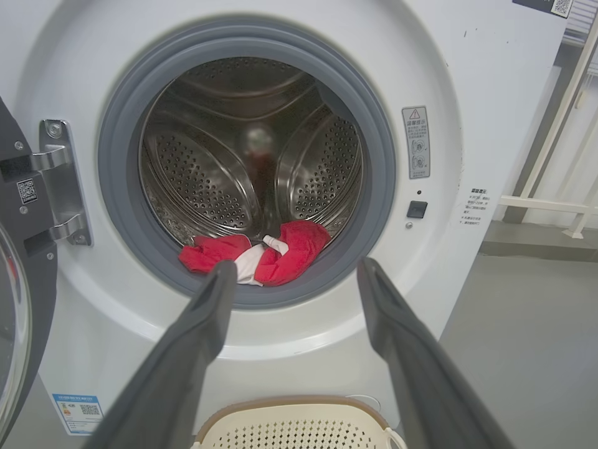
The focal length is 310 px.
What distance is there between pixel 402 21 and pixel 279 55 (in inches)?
4.69

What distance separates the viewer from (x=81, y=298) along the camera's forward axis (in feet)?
1.192

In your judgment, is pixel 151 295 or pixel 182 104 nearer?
pixel 151 295

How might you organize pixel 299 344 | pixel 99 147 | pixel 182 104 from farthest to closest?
pixel 182 104 > pixel 299 344 > pixel 99 147

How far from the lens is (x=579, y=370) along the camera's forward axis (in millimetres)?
786

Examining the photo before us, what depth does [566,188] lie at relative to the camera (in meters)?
1.386

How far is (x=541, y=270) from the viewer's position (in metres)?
1.280

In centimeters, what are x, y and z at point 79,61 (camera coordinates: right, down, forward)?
(-20.6, -15.3, 27.9)

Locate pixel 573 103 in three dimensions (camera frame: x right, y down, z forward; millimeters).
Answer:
(1177, -522, 1273)

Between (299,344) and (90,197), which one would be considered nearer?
(90,197)

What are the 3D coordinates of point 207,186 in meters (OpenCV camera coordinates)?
(-0.215, -0.088, 0.713)

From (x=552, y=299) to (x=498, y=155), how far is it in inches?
43.11

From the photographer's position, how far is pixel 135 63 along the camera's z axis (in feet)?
0.940

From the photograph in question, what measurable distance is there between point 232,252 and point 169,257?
3.75 inches

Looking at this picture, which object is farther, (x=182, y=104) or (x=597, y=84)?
(x=597, y=84)

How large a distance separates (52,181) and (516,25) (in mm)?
488

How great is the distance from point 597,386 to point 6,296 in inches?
46.73

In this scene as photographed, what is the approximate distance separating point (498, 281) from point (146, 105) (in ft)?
4.367

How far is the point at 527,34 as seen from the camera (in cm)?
29.3

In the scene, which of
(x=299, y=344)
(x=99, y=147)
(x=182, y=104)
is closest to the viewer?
(x=99, y=147)

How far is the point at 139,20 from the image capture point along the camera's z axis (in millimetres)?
272

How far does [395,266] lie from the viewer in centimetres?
41.3

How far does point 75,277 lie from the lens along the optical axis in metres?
0.359
